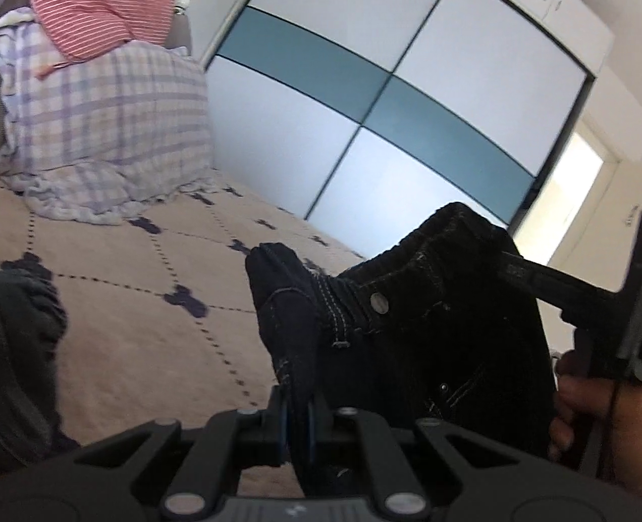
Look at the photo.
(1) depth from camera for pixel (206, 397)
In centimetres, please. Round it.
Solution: The camera is 31 cm from pixel (206, 397).
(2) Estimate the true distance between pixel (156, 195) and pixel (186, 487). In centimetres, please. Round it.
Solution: Roughly 71 cm in a straight line.
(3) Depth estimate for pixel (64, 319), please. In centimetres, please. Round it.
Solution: Roughly 23 cm.
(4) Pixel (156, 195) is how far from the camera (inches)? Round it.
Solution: Its depth is about 27 in.
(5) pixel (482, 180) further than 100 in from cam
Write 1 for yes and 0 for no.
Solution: 0
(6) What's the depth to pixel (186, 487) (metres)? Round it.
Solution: 0.06 m or so.
